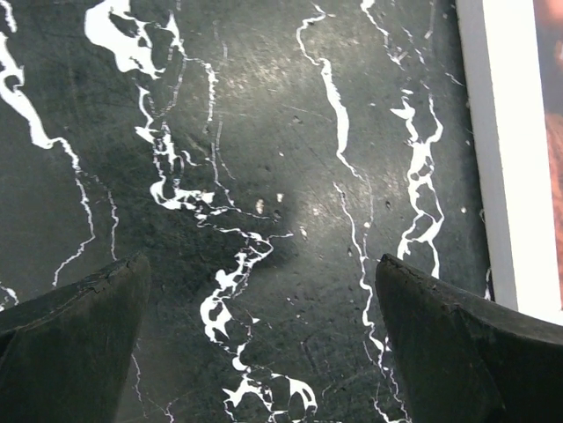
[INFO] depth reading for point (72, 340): 8.9 cm.
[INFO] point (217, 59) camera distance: 18.3 cm.
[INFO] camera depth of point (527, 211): 22.2 cm.
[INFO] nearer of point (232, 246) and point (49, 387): Point (49, 387).
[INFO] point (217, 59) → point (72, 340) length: 14.2 cm.
